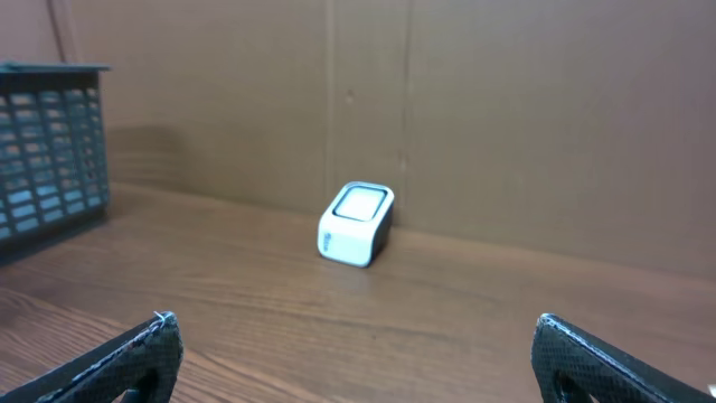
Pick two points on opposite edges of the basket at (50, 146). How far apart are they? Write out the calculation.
True size ≈ 26.9 cm
Edges: (54, 64), (54, 234)
Apparent size = 234 - 64 = 170 px
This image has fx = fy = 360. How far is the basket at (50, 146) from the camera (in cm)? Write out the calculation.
Distance from the camera = focal length · true size / apparent size = 360 · 26.9 / 170 = 57.0 cm
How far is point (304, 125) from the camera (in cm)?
68.9
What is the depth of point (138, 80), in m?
0.808
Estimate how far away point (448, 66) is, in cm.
56.5
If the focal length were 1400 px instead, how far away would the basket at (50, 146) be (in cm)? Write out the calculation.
Distance from the camera = focal length · true size / apparent size = 1400 · 26.9 / 170 = 221.5 cm
